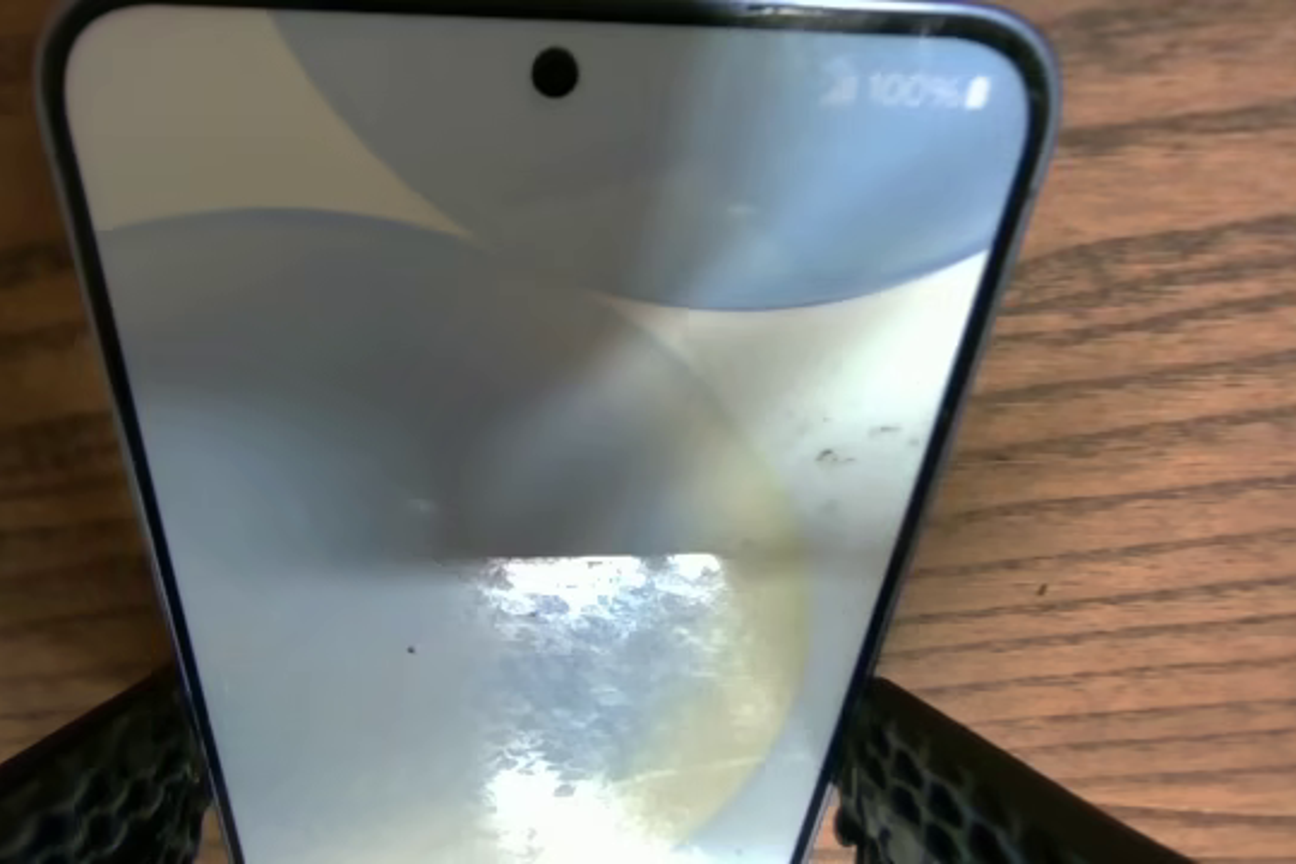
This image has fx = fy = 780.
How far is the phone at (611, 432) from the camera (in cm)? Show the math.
Real size ~ 7.7 cm
Edges: (126, 432), (949, 432)
Size in pixels = 949 - 126 = 823 px
Distance from the camera = focal length * real size / size in pixels = 780 * 7.7 / 823 = 7.3 cm
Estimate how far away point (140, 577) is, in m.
0.09
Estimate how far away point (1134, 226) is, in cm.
7.1
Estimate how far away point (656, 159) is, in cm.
6.0
